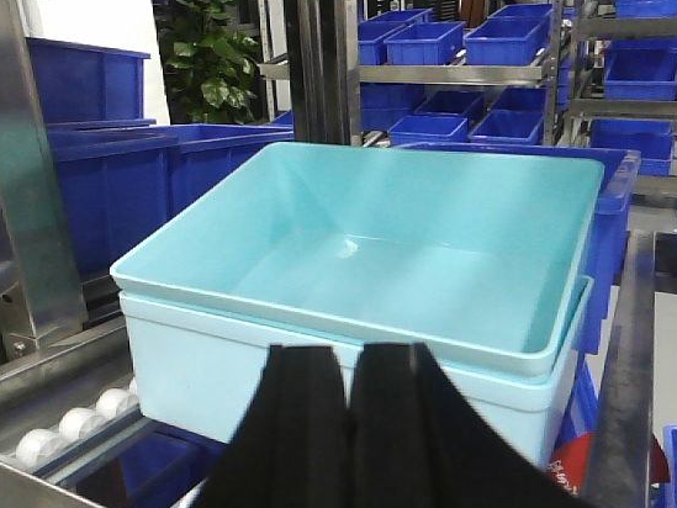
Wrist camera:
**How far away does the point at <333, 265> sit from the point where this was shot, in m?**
0.558 metres.

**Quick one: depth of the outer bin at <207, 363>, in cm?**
41.6 centimetres.

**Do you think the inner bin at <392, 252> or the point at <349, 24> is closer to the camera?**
The inner bin at <392, 252>.

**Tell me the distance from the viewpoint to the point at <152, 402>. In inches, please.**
18.0 inches.

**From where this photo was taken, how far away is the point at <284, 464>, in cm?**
8.8 centimetres.

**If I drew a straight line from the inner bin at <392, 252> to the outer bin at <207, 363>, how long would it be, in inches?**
8.6 inches.

